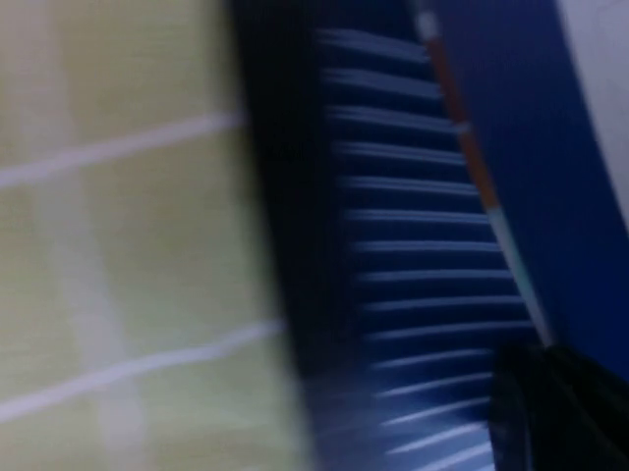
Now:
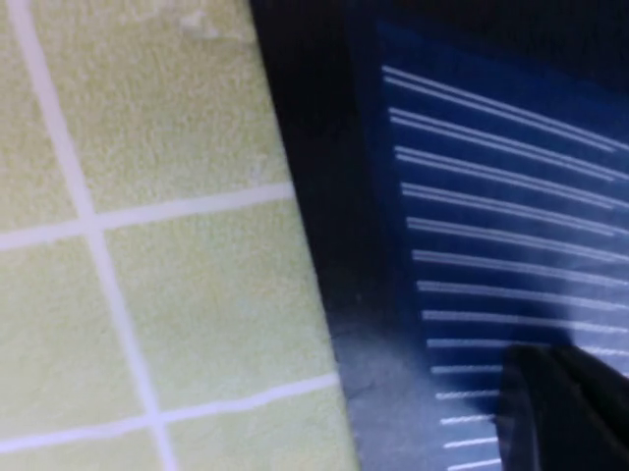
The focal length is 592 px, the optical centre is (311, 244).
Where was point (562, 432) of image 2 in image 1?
on the gripper
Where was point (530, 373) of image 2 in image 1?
on the gripper
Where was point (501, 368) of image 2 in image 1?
on the gripper
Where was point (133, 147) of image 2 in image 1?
out of view
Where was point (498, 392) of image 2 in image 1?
on the gripper
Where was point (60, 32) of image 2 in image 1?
out of view
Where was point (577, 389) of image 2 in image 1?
on the gripper
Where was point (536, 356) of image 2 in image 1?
on the gripper
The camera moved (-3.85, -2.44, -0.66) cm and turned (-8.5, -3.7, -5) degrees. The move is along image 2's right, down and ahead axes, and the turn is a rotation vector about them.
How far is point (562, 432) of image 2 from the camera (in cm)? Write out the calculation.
Match in image 1: it moves with the camera, so can't triangulate
Depth by eye ≈ 8.1 cm
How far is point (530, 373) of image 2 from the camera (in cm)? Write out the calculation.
Match in image 1: it moves with the camera, so can't triangulate
Depth by eye ≈ 9.8 cm
